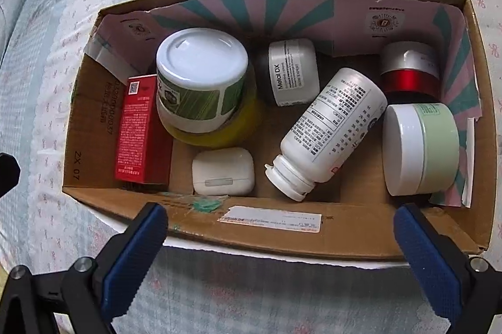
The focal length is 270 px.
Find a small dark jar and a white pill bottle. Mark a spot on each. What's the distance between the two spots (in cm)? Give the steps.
Small dark jar: at (291, 77), depth ≈ 20.0 cm
White pill bottle: at (329, 128), depth ≈ 18.9 cm
Offset in the image plane ≈ 4.7 cm
Depth offset = 20.0 − 18.9 = 1.1 cm
Straight-line distance = √(offset in the image plane² + depth offset²) = √(4.7² + 1.1²) = 4.8 cm
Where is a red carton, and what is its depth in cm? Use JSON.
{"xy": [141, 130], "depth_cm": 22.4}
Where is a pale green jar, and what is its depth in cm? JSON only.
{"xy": [419, 147], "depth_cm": 15.4}
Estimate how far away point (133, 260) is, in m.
0.076
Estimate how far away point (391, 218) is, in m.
0.176
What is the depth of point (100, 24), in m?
0.198
